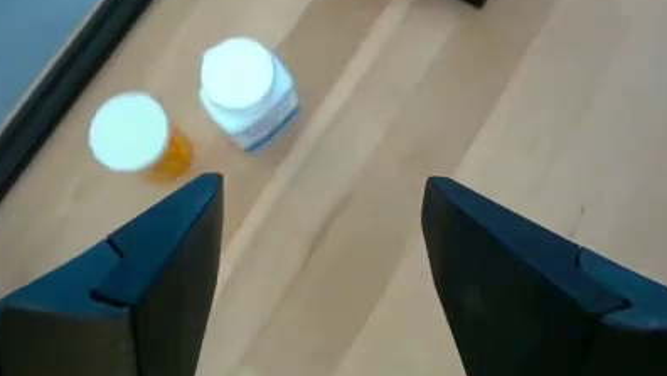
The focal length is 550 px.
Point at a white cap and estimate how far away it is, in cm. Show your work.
Location: (130, 122)
Opposite edges: (90, 132), (169, 132)
Apparent span = 169 - 90 = 79 px
True span ≈ 4.5 cm
Distance from the camera = focal length · true span / apparent span = 550 · 4.5 / 79 = 31.3 cm
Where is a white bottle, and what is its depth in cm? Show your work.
Location: (246, 80)
Opposite edges: (213, 117), (280, 63)
Apparent span = √((280 - 213)² + (117 - 63)²) = 86 px
True span ≈ 4.7 cm
Distance from the camera = focal length · true span / apparent span = 550 · 4.7 / 86 = 30.1 cm
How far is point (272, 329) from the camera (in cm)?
32.5
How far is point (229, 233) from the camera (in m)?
0.345
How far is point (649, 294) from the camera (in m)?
0.061
